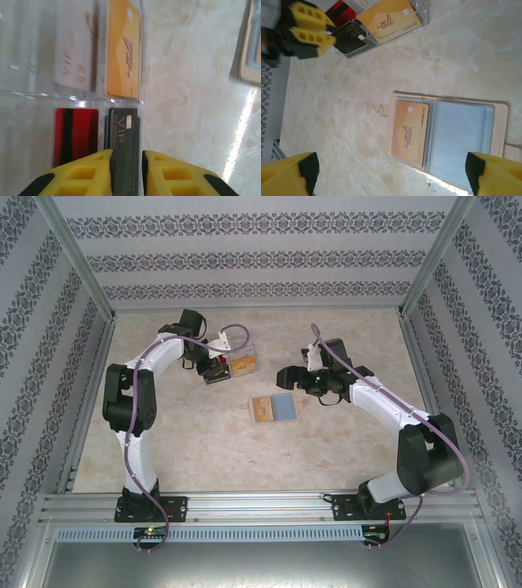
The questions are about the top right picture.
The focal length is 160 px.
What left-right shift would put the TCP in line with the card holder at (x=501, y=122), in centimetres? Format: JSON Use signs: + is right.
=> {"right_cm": 11.7}
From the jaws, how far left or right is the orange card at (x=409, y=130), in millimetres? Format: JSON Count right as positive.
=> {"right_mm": 27}
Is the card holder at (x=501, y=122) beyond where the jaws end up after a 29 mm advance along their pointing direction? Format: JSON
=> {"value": true}
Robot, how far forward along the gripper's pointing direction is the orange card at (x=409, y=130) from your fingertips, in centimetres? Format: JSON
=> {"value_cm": 12.1}
